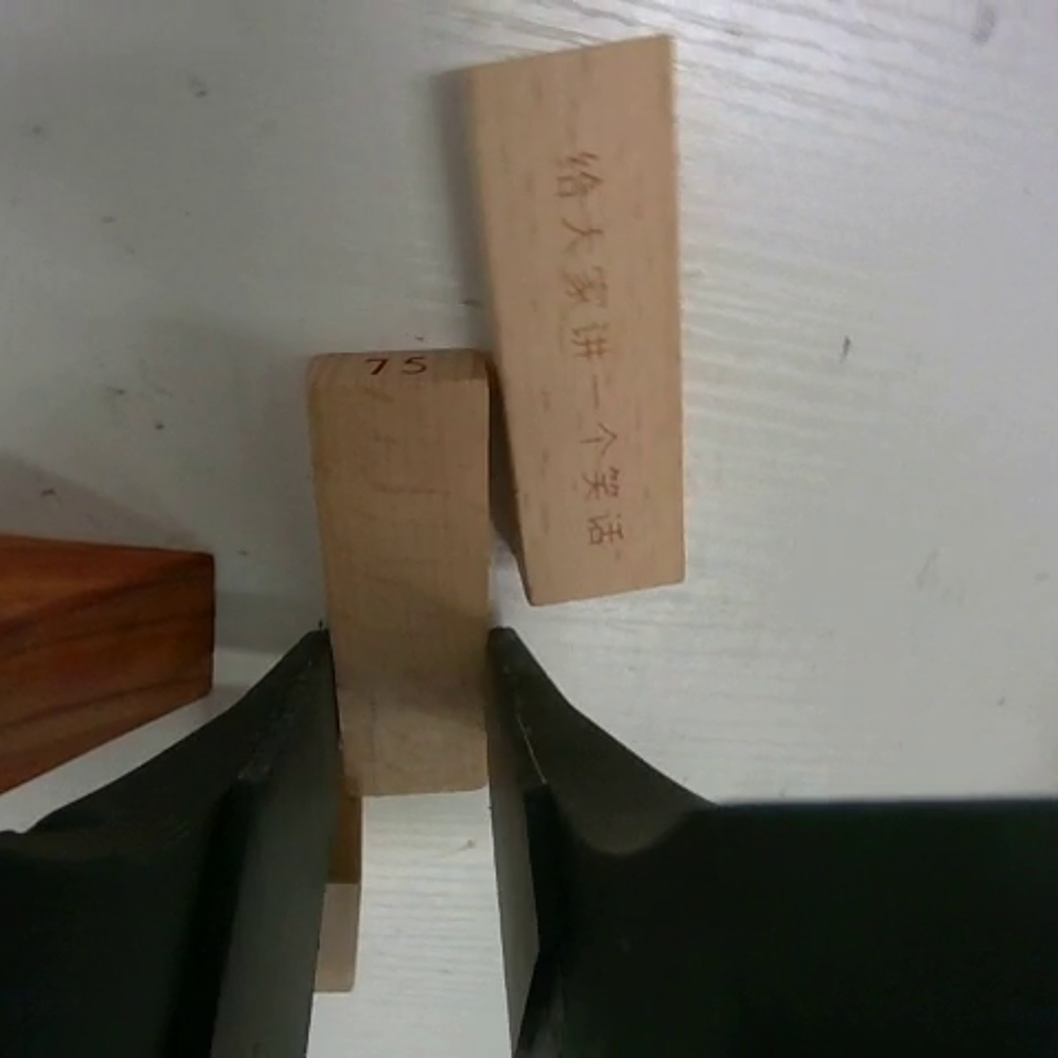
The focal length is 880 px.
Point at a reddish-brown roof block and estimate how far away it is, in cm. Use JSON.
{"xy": [23, 618], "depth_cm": 12.0}
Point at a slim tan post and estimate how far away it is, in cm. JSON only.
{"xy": [397, 505], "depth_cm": 12.2}
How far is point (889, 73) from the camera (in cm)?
11.4
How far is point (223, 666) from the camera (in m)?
0.152
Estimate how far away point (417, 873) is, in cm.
18.1
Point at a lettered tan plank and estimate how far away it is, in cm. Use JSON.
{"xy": [583, 309], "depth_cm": 11.3}
